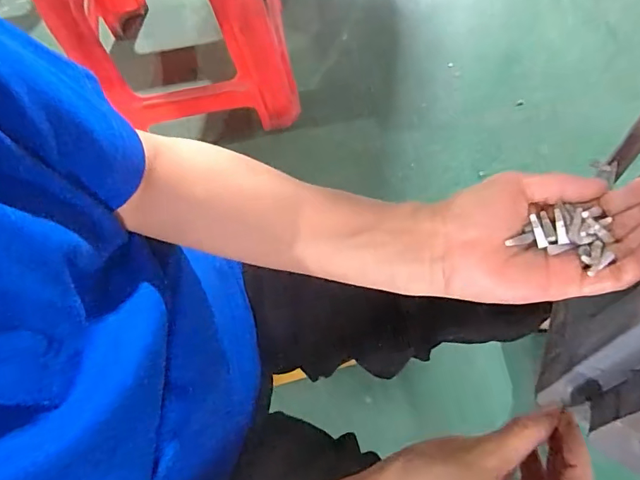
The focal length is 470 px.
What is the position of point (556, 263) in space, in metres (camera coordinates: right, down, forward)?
(0.134, 0.013, 0.258)

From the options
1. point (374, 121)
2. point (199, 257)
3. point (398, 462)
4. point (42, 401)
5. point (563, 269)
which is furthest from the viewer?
point (374, 121)

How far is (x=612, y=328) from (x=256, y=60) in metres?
0.75

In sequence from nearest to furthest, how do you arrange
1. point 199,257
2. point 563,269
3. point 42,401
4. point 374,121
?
point 42,401
point 563,269
point 199,257
point 374,121

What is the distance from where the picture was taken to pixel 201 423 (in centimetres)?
34.5

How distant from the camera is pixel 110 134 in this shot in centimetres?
29.3

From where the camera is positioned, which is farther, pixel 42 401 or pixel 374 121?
pixel 374 121

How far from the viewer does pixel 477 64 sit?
1.06 metres

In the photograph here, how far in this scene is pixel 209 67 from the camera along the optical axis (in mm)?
1108

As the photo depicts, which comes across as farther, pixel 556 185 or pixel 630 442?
pixel 630 442

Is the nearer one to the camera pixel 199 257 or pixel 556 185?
pixel 556 185

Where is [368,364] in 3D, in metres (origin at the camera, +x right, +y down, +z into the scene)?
(0.053, 0.133, 0.507)

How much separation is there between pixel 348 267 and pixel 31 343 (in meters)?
0.17

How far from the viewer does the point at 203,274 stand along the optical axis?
1.253 ft

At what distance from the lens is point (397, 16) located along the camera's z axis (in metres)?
1.09

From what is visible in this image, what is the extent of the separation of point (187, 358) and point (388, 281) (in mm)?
160

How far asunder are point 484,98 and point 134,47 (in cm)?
82.7

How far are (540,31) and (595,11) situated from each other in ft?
0.48

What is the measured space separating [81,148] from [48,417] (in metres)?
0.14

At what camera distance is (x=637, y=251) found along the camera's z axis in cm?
24.0

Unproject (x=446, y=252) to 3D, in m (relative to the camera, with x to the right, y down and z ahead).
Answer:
(0.071, 0.007, 0.258)

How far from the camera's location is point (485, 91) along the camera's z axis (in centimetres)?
103.6

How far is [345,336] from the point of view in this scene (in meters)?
0.50
